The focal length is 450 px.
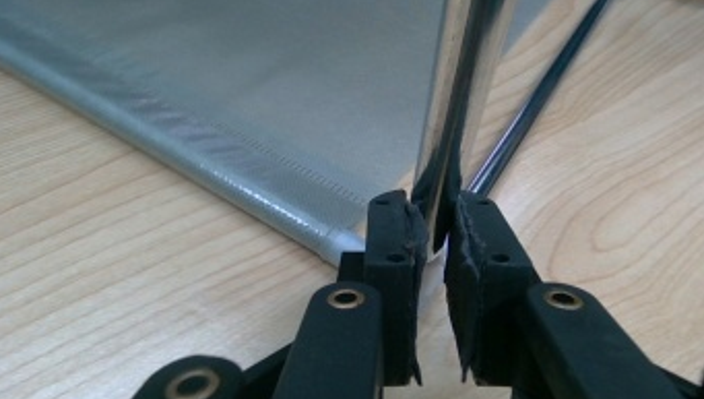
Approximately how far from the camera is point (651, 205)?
0.155m

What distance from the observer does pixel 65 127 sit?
6.96 inches

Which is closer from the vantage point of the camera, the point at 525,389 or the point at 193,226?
the point at 525,389

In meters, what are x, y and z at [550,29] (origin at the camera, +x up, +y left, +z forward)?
(0.089, -0.105, 0.229)

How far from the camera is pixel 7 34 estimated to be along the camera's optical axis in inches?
8.36

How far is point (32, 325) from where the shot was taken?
127 millimetres

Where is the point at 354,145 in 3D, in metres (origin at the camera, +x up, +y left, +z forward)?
(0.020, -0.001, 0.171)

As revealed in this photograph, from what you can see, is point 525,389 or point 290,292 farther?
point 290,292

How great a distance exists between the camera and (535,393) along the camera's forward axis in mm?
68

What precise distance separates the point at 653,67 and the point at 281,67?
180mm

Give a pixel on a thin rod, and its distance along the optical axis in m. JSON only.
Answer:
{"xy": [546, 89], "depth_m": 0.196}

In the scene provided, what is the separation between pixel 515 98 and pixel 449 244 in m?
0.120

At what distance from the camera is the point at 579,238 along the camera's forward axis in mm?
146

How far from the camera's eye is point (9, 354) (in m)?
0.122

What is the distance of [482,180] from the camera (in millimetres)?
160

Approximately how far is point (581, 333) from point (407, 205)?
4.5 centimetres

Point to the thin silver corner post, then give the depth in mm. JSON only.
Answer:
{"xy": [473, 69], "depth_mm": 70}

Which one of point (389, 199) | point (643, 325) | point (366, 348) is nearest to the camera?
point (366, 348)

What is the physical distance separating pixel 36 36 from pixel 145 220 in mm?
127
